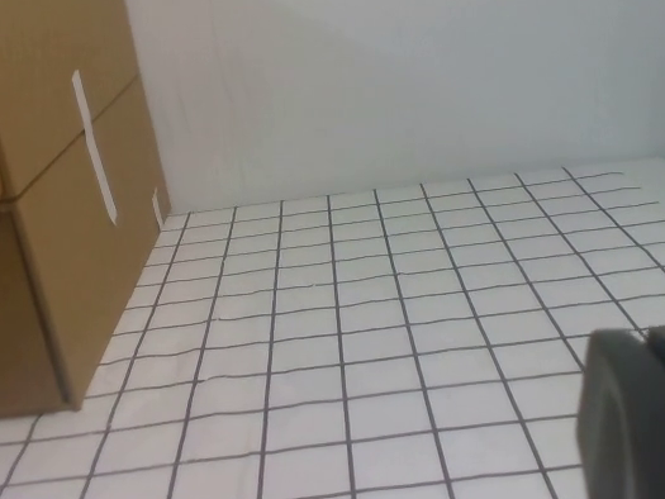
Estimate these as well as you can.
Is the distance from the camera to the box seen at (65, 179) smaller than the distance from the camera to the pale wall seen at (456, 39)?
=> yes
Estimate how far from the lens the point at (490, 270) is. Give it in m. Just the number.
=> 0.584
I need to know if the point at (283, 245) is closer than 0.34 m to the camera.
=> no
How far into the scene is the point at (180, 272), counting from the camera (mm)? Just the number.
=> 651
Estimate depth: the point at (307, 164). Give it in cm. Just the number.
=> 76.1
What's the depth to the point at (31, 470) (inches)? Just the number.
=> 17.3
